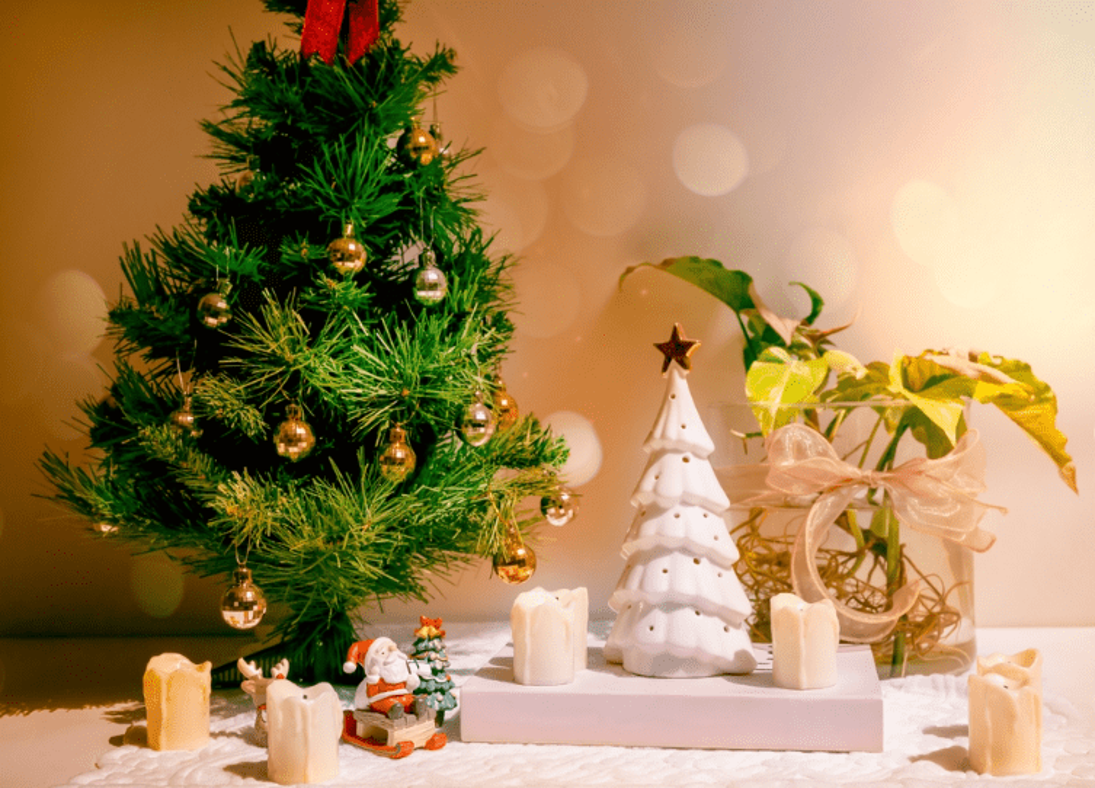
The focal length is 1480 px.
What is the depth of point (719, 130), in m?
1.052
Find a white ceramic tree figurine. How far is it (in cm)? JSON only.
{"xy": [681, 553], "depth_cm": 80.1}
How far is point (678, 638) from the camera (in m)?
0.781
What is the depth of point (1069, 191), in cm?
103.3
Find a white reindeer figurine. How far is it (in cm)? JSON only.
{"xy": [259, 689], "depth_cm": 77.5}
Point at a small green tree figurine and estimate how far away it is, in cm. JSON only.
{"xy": [436, 666], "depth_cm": 78.1}
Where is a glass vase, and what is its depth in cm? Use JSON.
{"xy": [855, 541], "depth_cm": 89.3}
